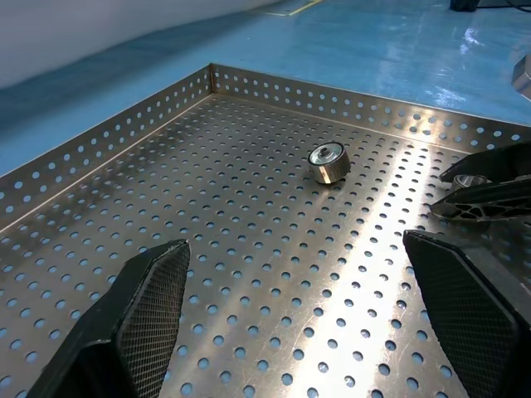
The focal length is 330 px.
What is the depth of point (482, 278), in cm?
6.9
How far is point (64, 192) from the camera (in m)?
0.293
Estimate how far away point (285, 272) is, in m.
0.230
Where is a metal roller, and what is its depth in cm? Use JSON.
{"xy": [328, 161], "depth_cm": 28.4}
